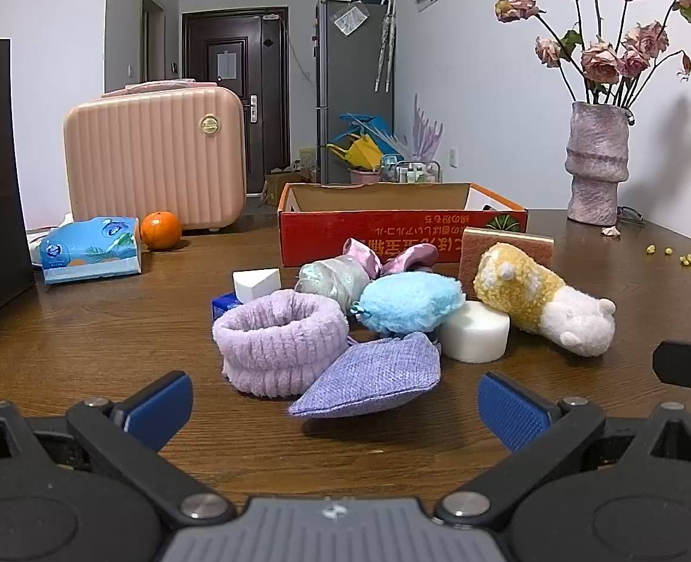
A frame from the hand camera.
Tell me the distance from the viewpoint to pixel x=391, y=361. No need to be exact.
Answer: The depth is 264 mm.
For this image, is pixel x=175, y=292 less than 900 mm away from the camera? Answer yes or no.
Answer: yes
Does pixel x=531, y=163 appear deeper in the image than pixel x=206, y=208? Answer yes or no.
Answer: yes
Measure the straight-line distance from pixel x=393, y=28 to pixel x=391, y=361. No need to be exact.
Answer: Roughly 3300 mm in a straight line.
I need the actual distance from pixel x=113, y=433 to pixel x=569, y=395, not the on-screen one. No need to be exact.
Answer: That's roughly 319 mm.
